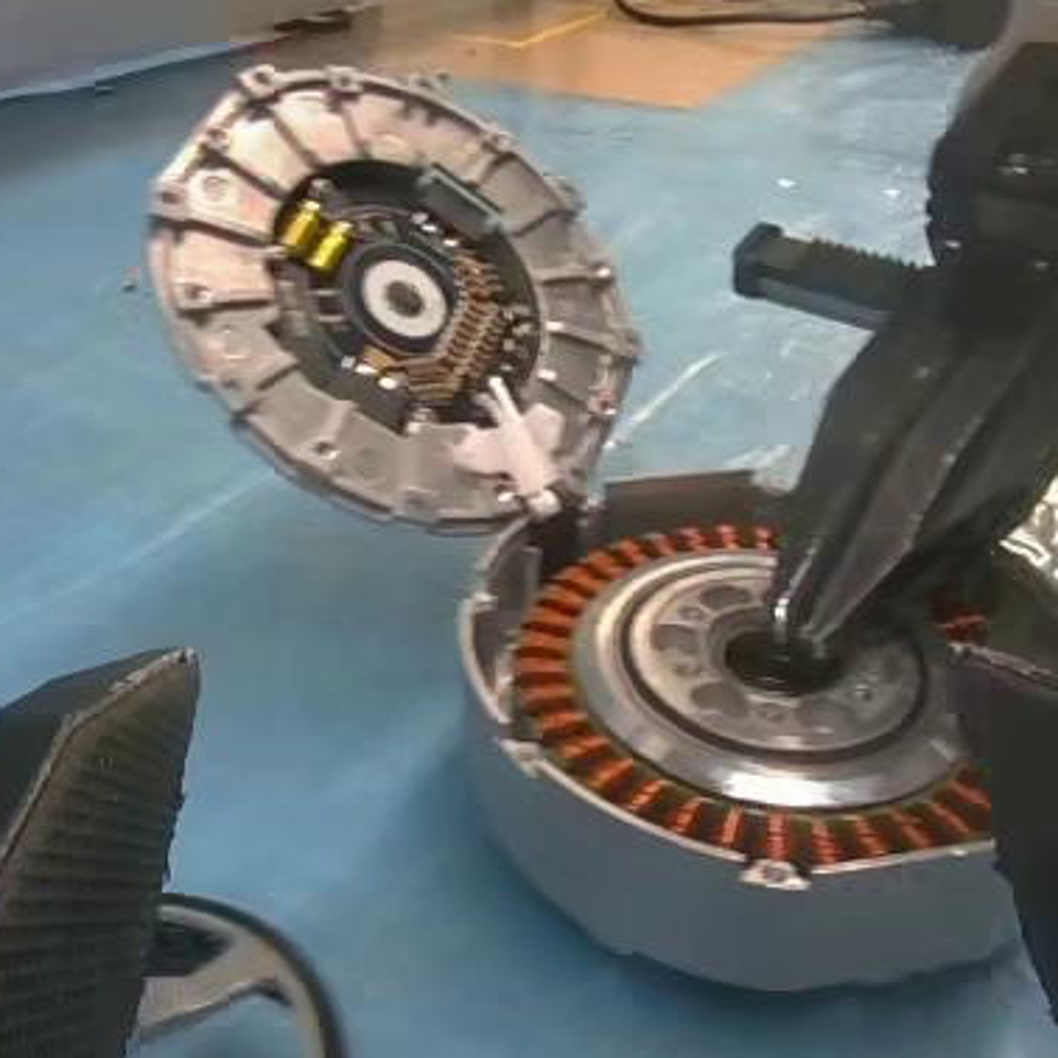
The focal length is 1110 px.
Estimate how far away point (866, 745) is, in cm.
15.3
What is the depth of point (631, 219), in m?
0.44
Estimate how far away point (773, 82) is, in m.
0.64
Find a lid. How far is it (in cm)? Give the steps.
Pixel: (393, 300)
Edge pixels: (189, 140), (594, 458)
Span in pixels = √((594 - 189)² + (458 - 140)²) = 515 px
Physical span ≈ 8.8 cm
Depth = focal length · physical span / span in pixels = 1110 · 8.8 / 515 = 19.0 cm
